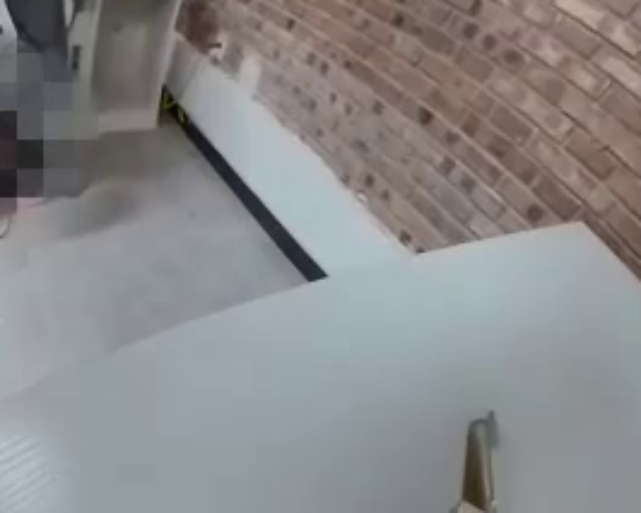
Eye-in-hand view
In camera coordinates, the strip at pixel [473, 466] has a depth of 0.136 meters.
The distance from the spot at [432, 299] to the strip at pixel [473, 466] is 0.116 meters.
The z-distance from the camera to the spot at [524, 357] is 0.213 meters.
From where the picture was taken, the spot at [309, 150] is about 1.284 meters away.
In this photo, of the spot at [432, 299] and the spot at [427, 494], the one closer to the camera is the spot at [427, 494].
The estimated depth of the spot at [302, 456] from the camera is 0.130 meters.
